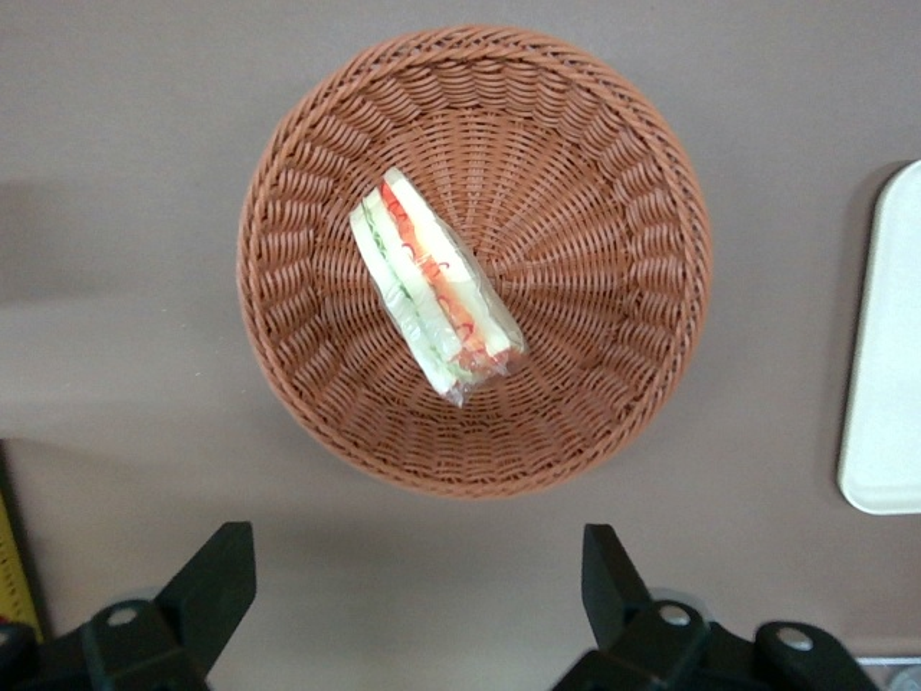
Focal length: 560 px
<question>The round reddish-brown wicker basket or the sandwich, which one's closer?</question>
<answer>sandwich</answer>
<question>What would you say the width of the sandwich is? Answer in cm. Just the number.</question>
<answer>5.5</answer>
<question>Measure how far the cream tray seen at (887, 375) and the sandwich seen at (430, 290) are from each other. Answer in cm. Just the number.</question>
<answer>35.3</answer>
